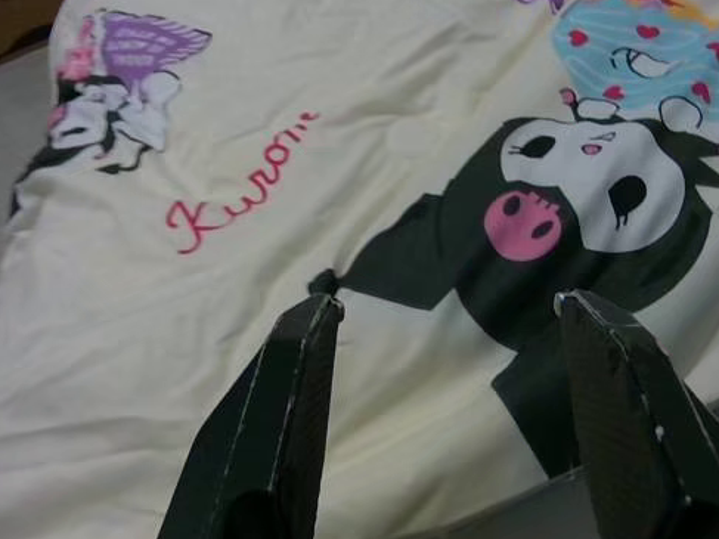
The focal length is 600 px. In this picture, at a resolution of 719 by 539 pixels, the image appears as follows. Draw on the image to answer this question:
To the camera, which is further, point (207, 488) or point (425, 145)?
point (425, 145)

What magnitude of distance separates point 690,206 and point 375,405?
18.2cm

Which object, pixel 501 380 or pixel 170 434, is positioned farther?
pixel 170 434

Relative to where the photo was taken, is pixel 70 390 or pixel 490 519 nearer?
pixel 490 519

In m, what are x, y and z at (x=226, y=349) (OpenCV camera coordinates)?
(-0.069, 0.042, 0.326)

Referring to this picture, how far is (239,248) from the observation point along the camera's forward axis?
1.210 ft

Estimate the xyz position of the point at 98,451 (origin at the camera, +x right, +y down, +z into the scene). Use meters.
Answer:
(-0.134, 0.094, 0.327)

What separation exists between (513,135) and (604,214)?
0.075 m

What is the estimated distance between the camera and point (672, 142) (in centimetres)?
30.3

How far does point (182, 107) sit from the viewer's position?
19.05 inches

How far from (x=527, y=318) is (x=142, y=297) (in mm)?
226

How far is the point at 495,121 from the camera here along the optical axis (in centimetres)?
35.3

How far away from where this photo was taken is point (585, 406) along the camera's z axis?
0.101m

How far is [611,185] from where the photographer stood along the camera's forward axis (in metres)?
0.297

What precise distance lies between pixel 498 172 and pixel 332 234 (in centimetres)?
9.9

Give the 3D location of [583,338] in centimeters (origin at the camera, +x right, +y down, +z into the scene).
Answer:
(3.9, 1.2, 10.2)

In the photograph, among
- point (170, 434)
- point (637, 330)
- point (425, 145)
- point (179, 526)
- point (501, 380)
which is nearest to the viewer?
point (179, 526)

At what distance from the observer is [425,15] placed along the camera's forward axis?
45.2 centimetres

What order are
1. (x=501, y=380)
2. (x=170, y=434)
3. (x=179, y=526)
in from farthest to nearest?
(x=170, y=434) → (x=501, y=380) → (x=179, y=526)

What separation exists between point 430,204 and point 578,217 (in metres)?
0.078

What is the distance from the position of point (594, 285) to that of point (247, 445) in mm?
244

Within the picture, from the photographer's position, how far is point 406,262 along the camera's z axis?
31.4 centimetres

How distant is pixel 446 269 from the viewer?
303 mm
